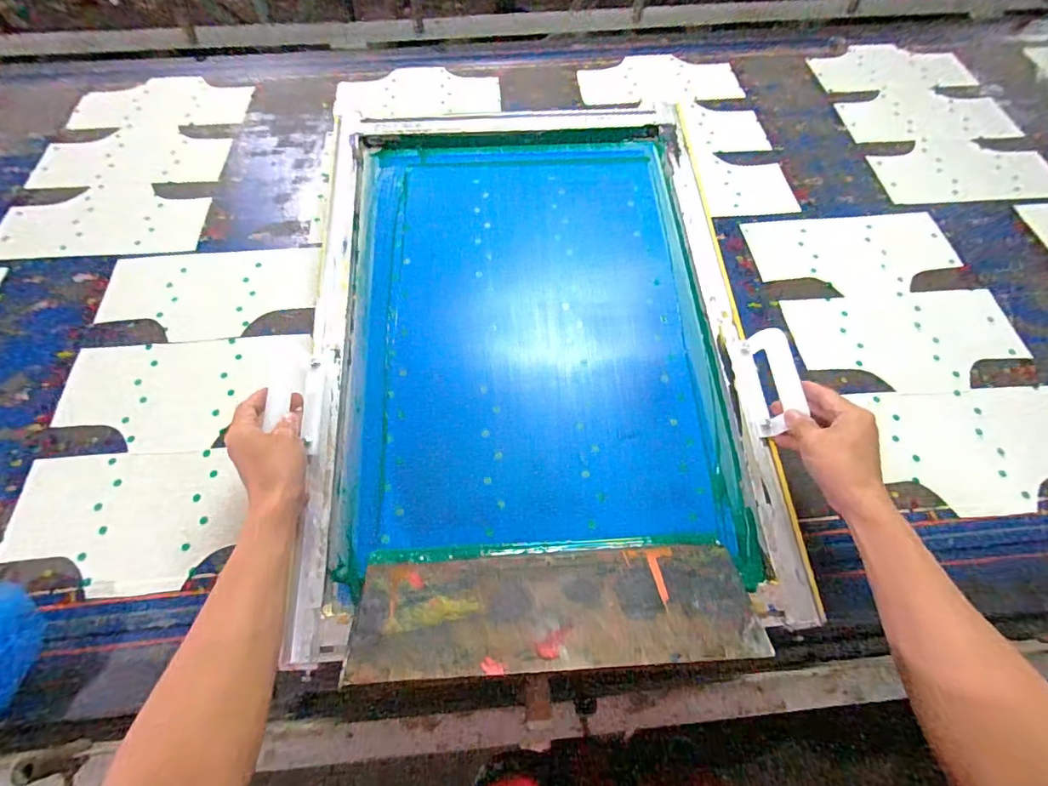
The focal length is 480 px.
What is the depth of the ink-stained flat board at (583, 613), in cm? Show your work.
Endpoints: (350, 627), (750, 600)
Actual span ≈ 37.5 cm
Span in the image = √((750 - 350)² + (627 - 600)²) = 401 px
Distance from the camera = focal length · actual span / span in the image = 480 · 37.5 / 401 = 44.9 cm
